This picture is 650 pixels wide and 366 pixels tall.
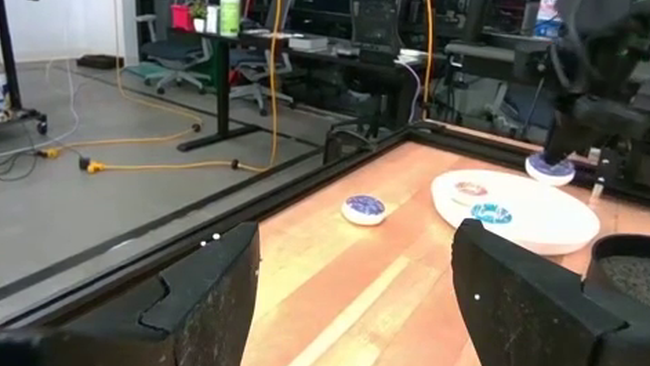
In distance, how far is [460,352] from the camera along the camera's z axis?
34.7 cm

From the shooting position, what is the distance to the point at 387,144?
770 mm

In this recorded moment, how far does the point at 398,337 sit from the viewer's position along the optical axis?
0.356m

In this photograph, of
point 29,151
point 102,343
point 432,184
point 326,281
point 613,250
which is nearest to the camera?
point 102,343

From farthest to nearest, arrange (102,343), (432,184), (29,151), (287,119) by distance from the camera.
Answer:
(287,119)
(29,151)
(432,184)
(102,343)

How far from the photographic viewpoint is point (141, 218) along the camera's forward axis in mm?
2126

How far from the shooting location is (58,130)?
3.055 meters

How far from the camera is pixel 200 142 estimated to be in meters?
3.101

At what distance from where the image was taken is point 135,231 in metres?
2.013

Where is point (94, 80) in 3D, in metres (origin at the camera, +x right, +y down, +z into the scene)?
(-2.344, -1.039, 4.446)

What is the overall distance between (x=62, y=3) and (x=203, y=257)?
518.6 centimetres

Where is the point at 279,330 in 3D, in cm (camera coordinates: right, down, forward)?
(-3.5, 11.4, 34.9)

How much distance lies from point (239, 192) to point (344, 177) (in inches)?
76.55

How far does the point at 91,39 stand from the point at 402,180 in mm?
4874

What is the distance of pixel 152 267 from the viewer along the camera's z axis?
0.391 m

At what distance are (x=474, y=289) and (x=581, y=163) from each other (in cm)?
78.1

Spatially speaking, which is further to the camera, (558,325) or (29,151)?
(29,151)

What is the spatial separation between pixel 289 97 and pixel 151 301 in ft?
14.190

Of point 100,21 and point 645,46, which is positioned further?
point 100,21

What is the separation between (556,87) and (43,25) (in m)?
4.997

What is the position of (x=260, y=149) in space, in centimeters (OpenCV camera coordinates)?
(-46.0, -23.6, 315.6)

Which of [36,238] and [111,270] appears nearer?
[111,270]

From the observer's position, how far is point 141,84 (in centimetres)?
446.9
